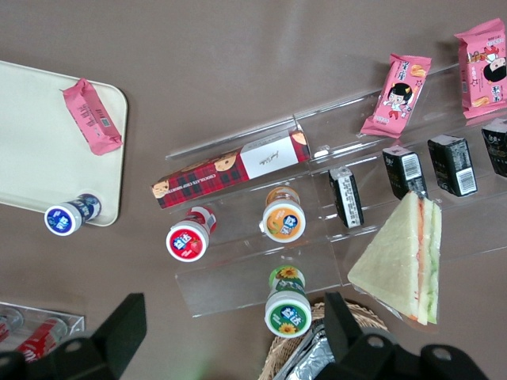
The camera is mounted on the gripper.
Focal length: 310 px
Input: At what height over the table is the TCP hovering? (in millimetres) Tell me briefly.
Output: The tool tip's height over the table is 401 millimetres.
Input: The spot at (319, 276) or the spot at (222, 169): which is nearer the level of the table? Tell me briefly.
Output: The one that's lower is the spot at (222, 169).
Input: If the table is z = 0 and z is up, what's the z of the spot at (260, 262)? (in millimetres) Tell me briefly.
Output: Relative to the table, the height of the spot at (260, 262) is 146 millimetres.
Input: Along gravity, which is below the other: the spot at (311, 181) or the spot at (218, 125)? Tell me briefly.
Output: The one that's lower is the spot at (218, 125).
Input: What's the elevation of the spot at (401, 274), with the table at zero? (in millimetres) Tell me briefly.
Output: Relative to the table, the height of the spot at (401, 274) is 223 millimetres.
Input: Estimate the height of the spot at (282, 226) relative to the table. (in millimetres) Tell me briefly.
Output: Relative to the table, the height of the spot at (282, 226) is 169 millimetres.
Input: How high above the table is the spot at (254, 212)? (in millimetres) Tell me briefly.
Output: The spot at (254, 212) is 33 millimetres above the table.
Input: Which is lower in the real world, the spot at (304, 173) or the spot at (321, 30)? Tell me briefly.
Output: Of the spot at (304, 173) and the spot at (321, 30), the spot at (321, 30) is lower.
